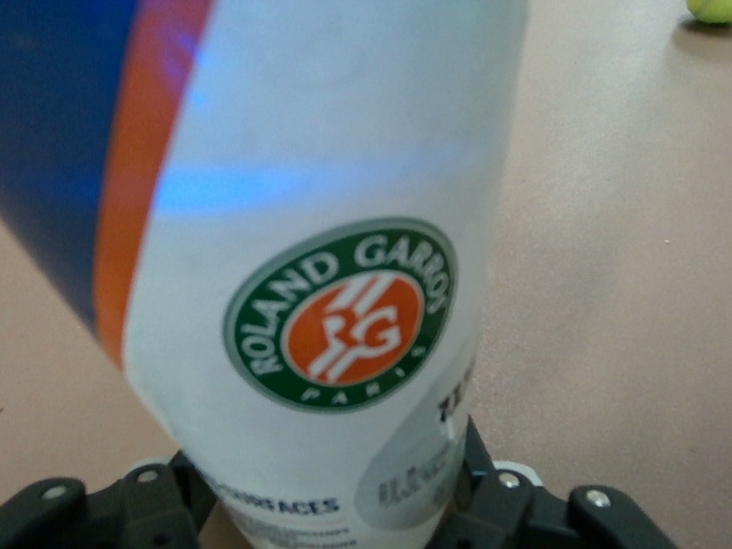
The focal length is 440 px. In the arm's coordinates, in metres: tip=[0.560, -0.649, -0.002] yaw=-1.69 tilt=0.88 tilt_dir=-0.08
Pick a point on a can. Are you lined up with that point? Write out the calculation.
Can: at (333, 251)
Where the gripper would land if lowered straight down: (341, 447)
Offset right in the picture ≈ 0.012 m
Offset up in the picture ≈ -0.024 m, ignoring height (the point only appears above the landing spot because of the viewpoint)
Picture right, in the arm's axes = (cos(yaw), sin(yaw)) = (cos(-1.69), sin(-1.69)) = (-0.119, -0.993)
Picture up, in the arm's axes = (-sin(yaw), cos(yaw)) = (0.993, -0.119)
Move = offset right × picture right + offset up × picture up = 0.012 × (-0.119, -0.993) + (-0.024) × (0.993, -0.119) = (-0.025, -0.009) m
New position = tip + move = (0.560, -0.649) + (-0.025, -0.009) = (0.535, -0.658) m
Distance to move = √((-0.025)² + (-0.009)²) = 0.027 m
Lined up (within 0.02 m)? 0.027 ≥ 0.02, so no
